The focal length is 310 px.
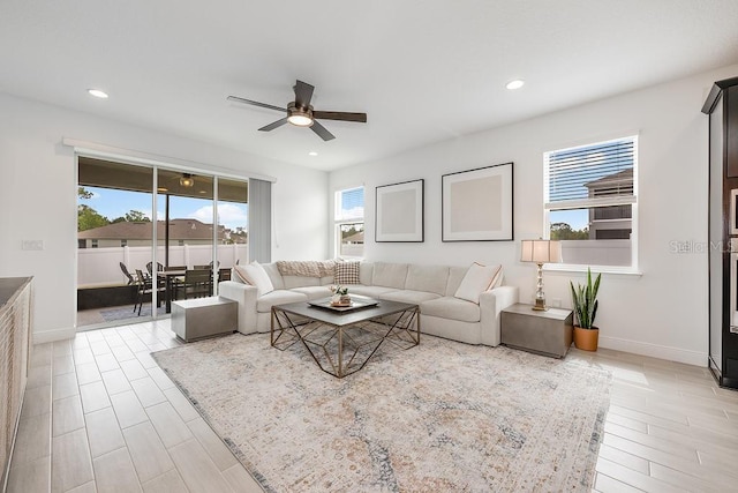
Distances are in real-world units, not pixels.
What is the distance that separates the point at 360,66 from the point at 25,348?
343 cm

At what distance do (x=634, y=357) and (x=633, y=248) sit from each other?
3.62 feet

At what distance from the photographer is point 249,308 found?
3.90 m

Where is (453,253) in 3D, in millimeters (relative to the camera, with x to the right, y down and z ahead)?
(1289, 105, 4719)

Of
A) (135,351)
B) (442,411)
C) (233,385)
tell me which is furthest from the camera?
(135,351)

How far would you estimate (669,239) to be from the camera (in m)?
3.04

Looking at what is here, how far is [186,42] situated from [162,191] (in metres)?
2.93

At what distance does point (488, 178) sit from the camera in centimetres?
428

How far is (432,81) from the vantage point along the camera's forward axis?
3049mm

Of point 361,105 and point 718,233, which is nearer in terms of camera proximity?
point 718,233

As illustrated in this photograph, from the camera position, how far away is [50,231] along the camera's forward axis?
3.68m

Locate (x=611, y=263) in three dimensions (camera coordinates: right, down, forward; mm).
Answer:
(2671, 190, 3414)

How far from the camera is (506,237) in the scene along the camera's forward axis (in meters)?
4.09

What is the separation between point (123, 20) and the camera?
2244 mm

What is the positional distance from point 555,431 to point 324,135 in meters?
3.22

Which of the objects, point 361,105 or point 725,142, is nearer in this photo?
point 725,142

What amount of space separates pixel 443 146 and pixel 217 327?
4077mm

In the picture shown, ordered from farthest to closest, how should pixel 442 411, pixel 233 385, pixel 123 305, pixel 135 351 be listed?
1. pixel 123 305
2. pixel 135 351
3. pixel 233 385
4. pixel 442 411

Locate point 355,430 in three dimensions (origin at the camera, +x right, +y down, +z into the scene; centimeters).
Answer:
(-8, 112, 190)

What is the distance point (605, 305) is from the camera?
11.1 ft

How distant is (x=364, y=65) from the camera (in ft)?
9.11

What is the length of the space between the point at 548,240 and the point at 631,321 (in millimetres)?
1147

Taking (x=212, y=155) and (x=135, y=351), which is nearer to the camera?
(x=135, y=351)
